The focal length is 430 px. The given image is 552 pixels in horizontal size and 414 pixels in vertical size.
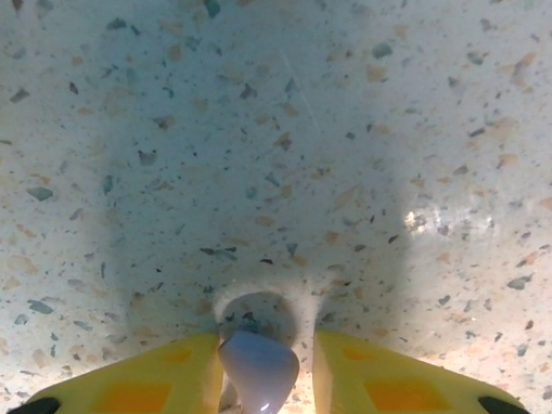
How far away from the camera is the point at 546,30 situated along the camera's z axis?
6.5 cm

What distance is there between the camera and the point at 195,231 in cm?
7.9

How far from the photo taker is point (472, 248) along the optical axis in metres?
0.083

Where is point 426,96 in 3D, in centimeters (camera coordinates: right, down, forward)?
(2.4, -1.8, 6.9)

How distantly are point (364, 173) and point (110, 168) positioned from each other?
0.045 metres

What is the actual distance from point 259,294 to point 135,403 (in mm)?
30

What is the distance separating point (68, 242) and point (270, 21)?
0.055 m

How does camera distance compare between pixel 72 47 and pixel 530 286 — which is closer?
pixel 72 47

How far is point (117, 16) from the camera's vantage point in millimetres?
63

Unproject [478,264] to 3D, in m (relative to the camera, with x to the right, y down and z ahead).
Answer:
(0.039, 0.011, 0.084)

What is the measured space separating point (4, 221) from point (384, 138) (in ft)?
0.233

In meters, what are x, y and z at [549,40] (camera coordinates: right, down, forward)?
(0.042, -0.026, 0.066)

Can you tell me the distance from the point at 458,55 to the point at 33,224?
0.080 metres

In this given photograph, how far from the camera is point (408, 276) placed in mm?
85

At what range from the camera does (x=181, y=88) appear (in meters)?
0.068

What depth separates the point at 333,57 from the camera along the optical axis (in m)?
0.066

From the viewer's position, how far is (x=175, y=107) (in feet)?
0.226

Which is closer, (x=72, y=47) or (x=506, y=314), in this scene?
(x=72, y=47)

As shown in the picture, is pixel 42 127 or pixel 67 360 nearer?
pixel 42 127

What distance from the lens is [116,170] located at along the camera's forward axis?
7.3 centimetres

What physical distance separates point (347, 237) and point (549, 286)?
0.141 feet
